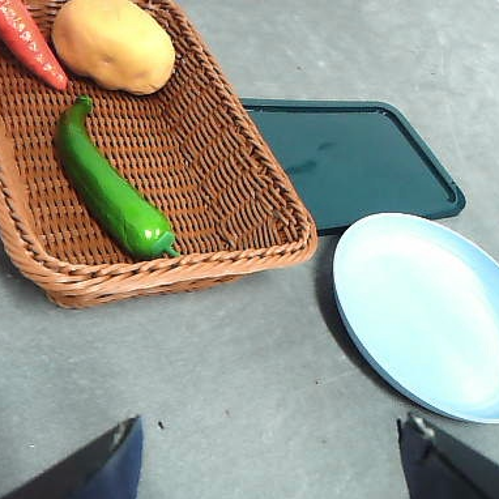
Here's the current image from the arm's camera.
Would a hand coming straight in from the right edge of the frame pass the pepper at <110, 183>'s horizontal position before reaching the carrot's?
=> Yes.
If I put my fingers on the left side of the carrot, from the camera's view, are they between the carrot and the round orange-yellow fruit at <114, 43>?
=> No.
If you covered the left half of this photo with your hand, would most of the round orange-yellow fruit at <114, 43> still be visible?
=> No.
When handing tools across in bottom-to-top image order, which of the pepper at <110, 183> or the round orange-yellow fruit at <114, 43> passes over first?
=> The pepper.
After a horizontal flip of this photo, the pepper at <110, 183> would be on which side of the gripper: right or left?
=> Right.
